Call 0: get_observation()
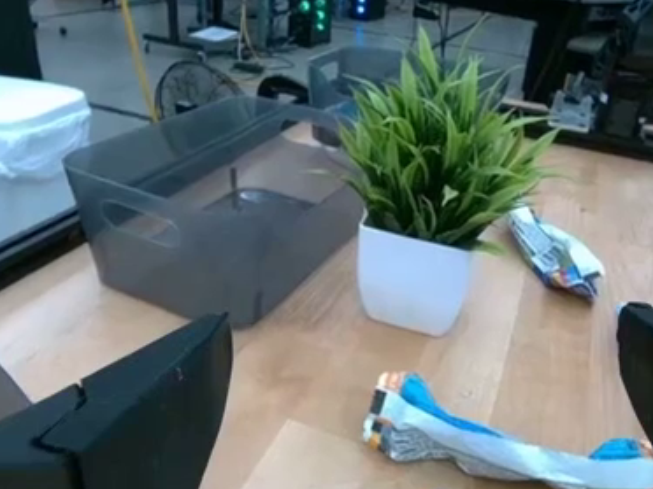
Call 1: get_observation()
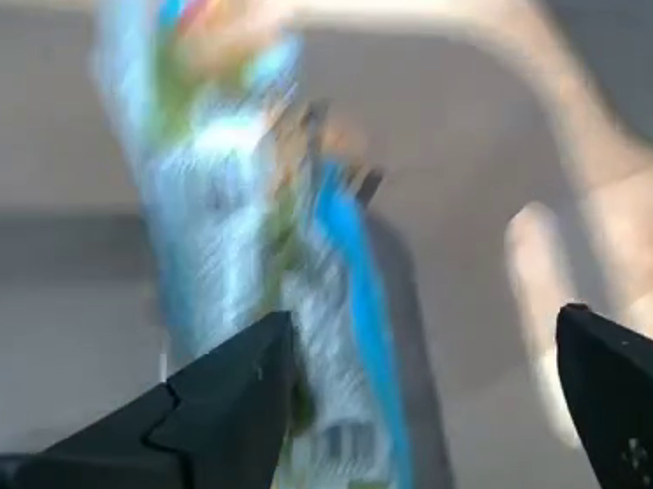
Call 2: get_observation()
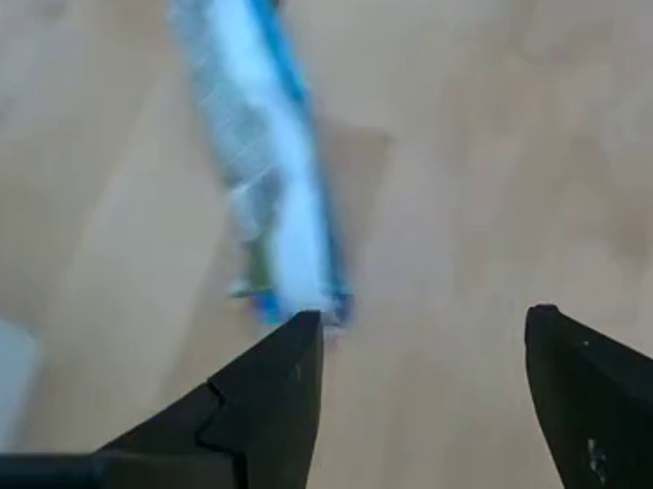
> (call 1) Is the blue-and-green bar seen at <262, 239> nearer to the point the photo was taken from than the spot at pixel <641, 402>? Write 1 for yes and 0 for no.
0
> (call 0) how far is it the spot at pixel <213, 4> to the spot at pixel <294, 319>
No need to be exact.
Around 469 cm
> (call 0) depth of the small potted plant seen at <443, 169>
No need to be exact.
Around 29 cm
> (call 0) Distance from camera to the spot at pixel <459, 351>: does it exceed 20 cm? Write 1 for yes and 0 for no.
1
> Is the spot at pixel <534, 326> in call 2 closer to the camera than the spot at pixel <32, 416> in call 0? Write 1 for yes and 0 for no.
0
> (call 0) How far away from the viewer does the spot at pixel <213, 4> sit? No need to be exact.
Around 452 cm
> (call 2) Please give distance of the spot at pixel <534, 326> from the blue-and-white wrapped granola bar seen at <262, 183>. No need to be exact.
Around 10 cm
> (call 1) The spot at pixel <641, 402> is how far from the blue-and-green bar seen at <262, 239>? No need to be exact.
Around 8 cm
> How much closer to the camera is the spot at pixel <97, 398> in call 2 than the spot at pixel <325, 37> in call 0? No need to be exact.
504 cm
